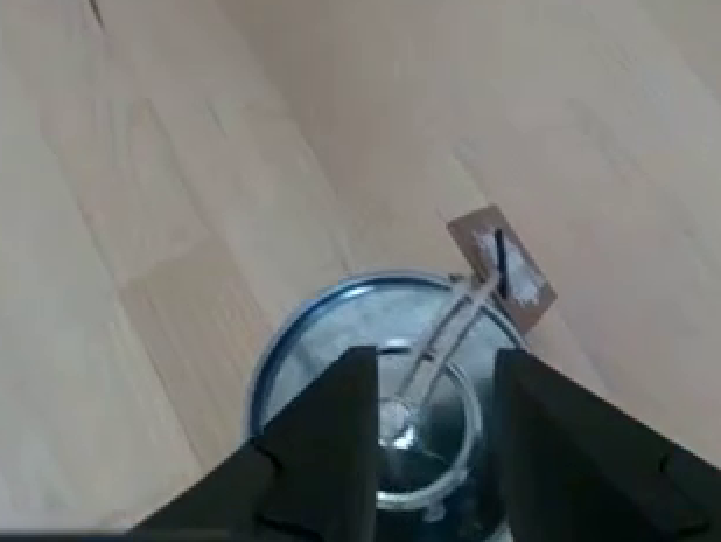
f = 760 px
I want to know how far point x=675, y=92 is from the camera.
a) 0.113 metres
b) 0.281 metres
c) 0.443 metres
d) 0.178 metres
b
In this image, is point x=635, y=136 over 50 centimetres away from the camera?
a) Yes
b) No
b
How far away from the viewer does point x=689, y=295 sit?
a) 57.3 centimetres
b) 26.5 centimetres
b
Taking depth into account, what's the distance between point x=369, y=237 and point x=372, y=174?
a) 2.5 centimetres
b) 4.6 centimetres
a
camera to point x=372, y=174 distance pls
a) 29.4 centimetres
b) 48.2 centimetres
a
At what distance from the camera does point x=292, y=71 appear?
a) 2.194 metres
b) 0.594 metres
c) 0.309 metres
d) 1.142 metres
c
